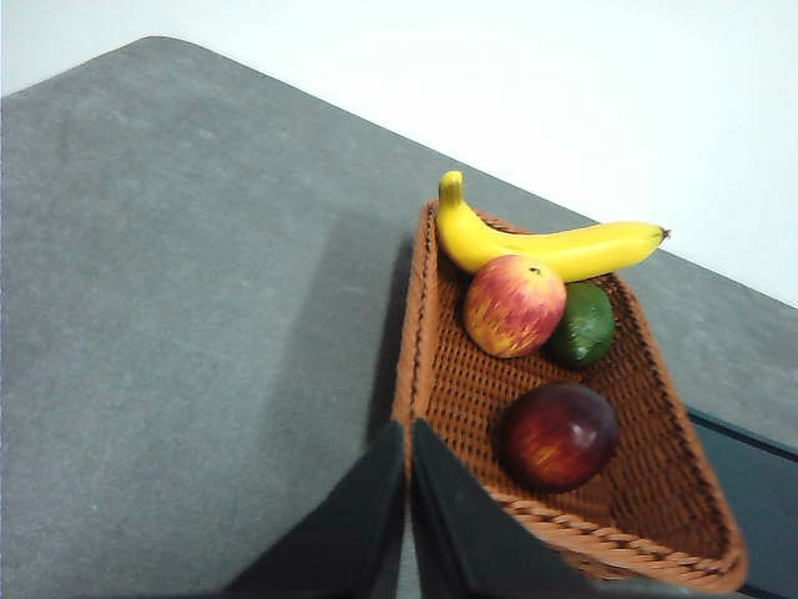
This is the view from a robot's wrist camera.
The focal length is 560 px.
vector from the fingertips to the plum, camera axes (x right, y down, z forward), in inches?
(3.2, 1.7, 7.3)
